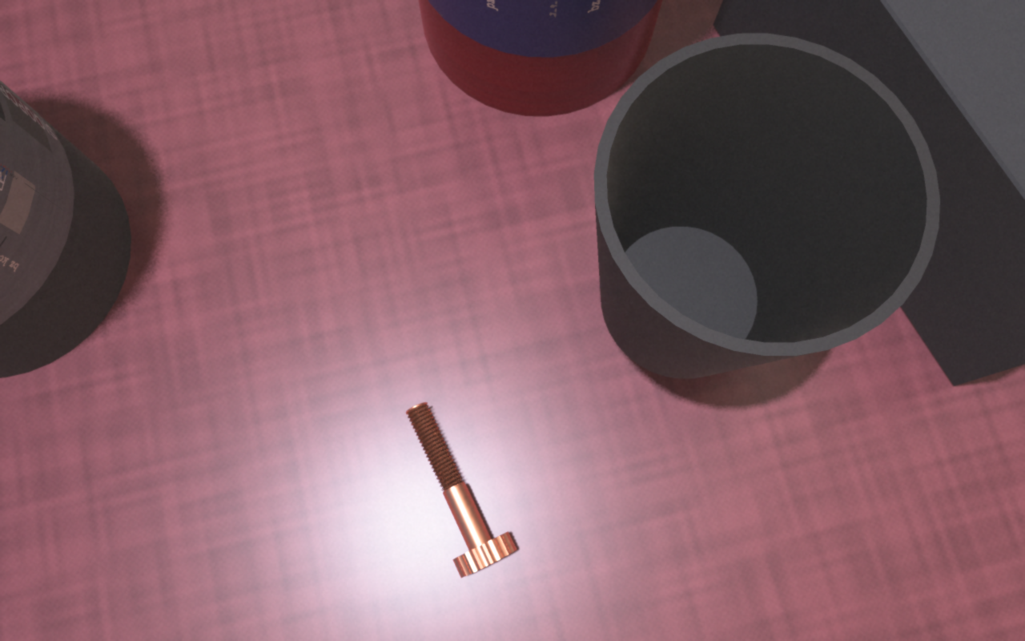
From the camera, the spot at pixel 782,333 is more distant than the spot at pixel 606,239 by 0.05 metres.
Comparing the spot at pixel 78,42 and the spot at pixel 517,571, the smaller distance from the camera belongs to the spot at pixel 517,571.
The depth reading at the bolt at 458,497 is 0.26 metres.
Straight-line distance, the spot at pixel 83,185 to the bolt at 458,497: 0.15 metres.
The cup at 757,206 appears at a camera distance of 0.26 metres.
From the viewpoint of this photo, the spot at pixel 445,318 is 0.29 metres away.
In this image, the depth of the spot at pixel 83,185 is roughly 0.26 metres.
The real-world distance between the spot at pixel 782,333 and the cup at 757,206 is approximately 0.04 metres.
